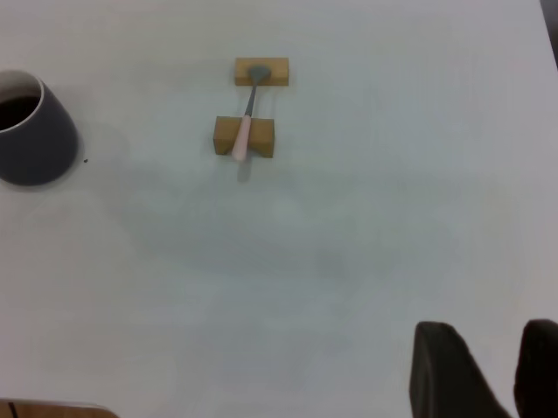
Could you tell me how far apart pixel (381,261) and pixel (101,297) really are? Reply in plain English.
Taking depth into account, pixel (381,261) and pixel (101,297) are 26.6 cm apart.

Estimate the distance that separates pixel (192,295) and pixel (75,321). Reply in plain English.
A string stretched from pixel (192,295) to pixel (75,321) would measure 10.6 cm.

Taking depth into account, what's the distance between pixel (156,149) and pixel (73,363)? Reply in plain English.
Pixel (156,149) and pixel (73,363) sit about 23.6 cm from each other.

